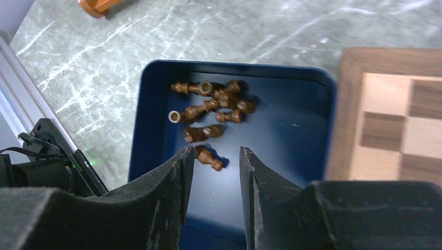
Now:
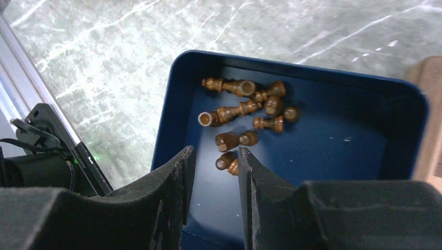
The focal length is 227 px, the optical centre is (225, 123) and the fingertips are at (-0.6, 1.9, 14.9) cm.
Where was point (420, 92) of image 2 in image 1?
[329, 76]
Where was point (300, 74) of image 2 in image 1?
[247, 72]
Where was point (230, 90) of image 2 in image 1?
[195, 92]
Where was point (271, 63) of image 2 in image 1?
[225, 65]
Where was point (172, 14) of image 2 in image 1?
[147, 32]
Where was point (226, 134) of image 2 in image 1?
[192, 127]
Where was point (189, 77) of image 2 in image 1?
[161, 83]
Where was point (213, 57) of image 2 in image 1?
[180, 65]
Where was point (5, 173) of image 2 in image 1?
[13, 177]
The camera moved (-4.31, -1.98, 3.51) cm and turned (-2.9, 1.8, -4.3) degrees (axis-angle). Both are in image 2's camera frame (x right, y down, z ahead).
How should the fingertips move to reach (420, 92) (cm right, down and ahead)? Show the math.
In image 1: (329, 76)
Lens distortion: small
Without the rotation = (329, 76) rotated by (2.9, -1.8, 4.3) degrees = (325, 72)
Parallax in x = 325 − 420 = -95 px
Pixels from centre = 325 − 225 = 100 px
Depth = (focal length × move right − pixels from centre × move ahead) / parallax = (227 × (-4.31) − 100 × 3.51) / (-95) = (-978.37 − 351) / (-95) = -1329.37 / (-95) = 14.0 cm
Right of the camera ≈ 12.3 cm
Down from the camera ≈ -1.9 cm
From the fingertips = (right, down, depth) − fingertips = (12.3, -1.9, 14.0) − (-0.6, 1.9, 14.9) = (12.9, -3.8, -0.9) cm
Between the fingers? no
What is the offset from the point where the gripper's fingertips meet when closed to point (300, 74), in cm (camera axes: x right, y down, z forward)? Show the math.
In image 1: (247, 72)
Lens distortion: small
Without the rotation = (247, 72) rotated by (2.9, -1.8, 4.3) degrees = (244, 62)
Parallax in x = 244 − 300 = -56 px
Pixels from centre = 244 − 225 = 19 px
Depth = (focal length × move right − pixels from centre × move ahead) / parallax = (227 × (-4.31) − 19 × 3.51) / (-56) = (-978.37 − 66.69) / (-56) = -1045.06 / (-56) = 18.7 cm
Right of the camera = (x − centre x) × depth / focal length = (300 − 225) × 18.7 / 227 = 6.2 cm
Down from the camera = (y − centre y) × depth / focal length = (74 − 123) × 18.7 / 227 = -4.0 cm
From the fingertips = (right, down, depth) − fingertips = (6.2, -4.0, 18.7) − (-0.6, 1.9, 14.9) = (6.8, -5.9, 3.8) cm
Between the fingers? no
